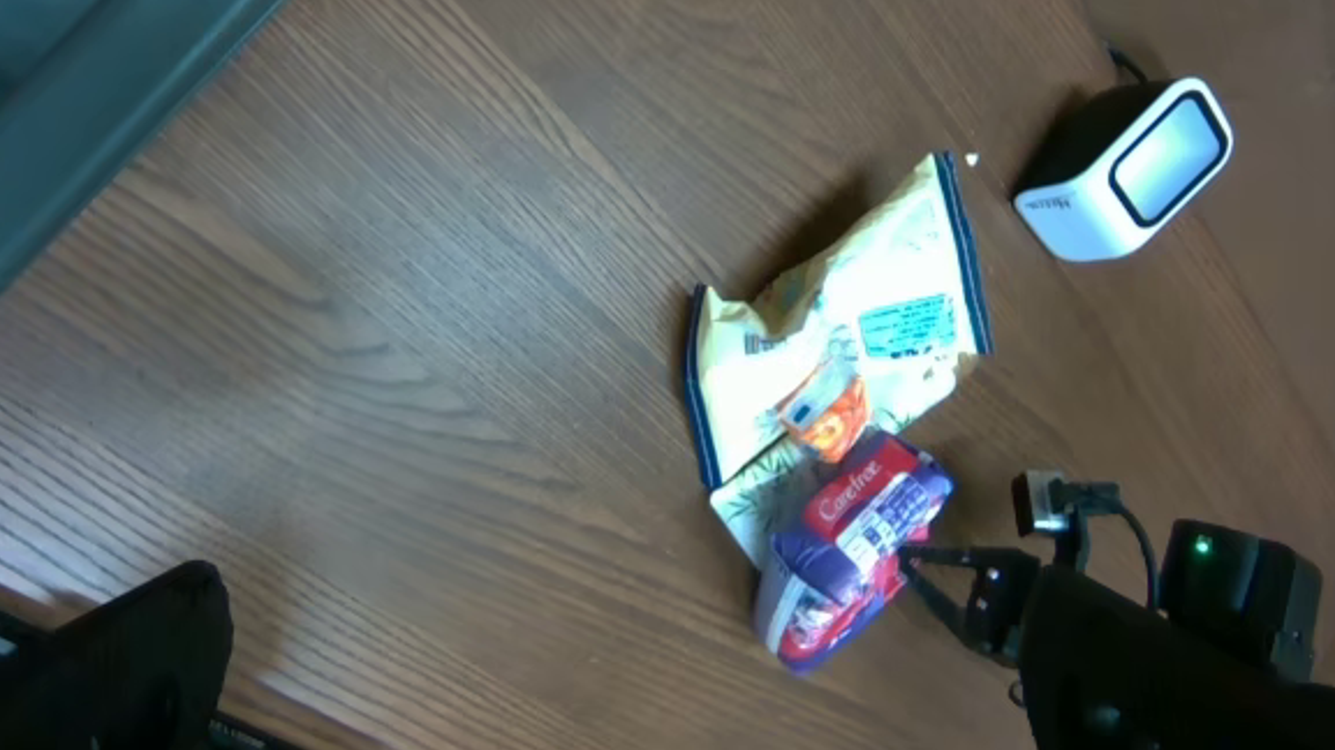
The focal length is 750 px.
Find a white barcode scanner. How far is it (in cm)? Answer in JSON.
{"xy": [1132, 153], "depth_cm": 53.0}
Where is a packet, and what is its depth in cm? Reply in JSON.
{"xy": [824, 362], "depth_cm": 46.1}
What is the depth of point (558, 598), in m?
0.464
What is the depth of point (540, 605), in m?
0.459
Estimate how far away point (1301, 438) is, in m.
0.808
